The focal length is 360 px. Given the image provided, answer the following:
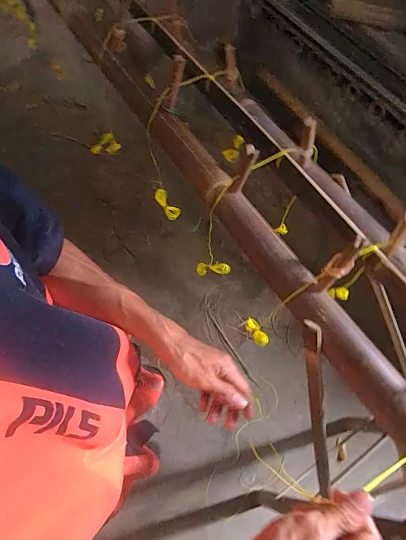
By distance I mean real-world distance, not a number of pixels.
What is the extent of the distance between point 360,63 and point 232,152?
3.375 feet

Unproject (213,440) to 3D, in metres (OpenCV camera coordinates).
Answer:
(0.033, 0.532, 1.118)

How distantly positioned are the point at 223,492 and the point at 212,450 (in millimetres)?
120

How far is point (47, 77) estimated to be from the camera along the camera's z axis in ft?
4.719

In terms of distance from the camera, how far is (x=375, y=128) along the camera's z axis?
147.4cm

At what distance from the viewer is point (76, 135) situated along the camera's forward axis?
5.042 feet

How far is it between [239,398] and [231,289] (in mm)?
975

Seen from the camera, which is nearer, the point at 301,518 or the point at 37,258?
the point at 301,518

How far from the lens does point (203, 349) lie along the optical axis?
1.305 ft

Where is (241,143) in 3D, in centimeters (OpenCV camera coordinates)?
(7.8, -26.0, 72.7)

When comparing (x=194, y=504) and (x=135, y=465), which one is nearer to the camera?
(x=135, y=465)

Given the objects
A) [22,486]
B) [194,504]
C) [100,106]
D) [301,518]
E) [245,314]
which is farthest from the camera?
[100,106]

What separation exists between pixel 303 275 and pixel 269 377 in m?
0.856

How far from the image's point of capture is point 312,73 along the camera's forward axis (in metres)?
1.603

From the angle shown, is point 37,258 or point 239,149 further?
point 239,149

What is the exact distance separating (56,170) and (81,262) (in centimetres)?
123.5

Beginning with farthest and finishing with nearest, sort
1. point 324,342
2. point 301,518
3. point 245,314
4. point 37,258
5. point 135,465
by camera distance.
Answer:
point 245,314
point 135,465
point 324,342
point 37,258
point 301,518

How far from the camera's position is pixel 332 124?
64.34 inches

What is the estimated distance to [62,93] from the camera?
1.459m

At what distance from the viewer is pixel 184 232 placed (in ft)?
4.822

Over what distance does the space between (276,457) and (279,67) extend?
5.565 ft

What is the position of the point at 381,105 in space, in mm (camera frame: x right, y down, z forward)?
(704, -652, 1400)

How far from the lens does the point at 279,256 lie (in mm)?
455
